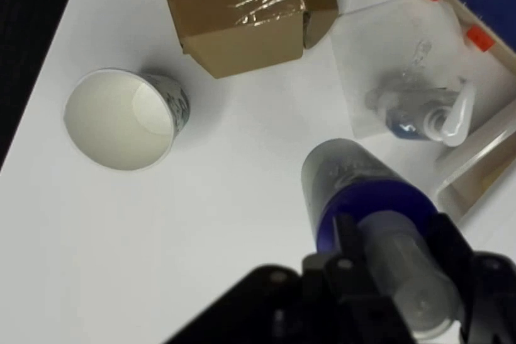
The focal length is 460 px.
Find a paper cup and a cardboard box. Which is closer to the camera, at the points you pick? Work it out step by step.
Paper cup: at (127, 108), depth: about 46.3 cm
Cardboard box: at (253, 10), depth: about 39.8 cm
Compare the depths: 39.8 < 46.3
Closer to the camera: cardboard box
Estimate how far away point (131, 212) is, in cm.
52.4
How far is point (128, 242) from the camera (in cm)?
53.7
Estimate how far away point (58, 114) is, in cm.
48.7
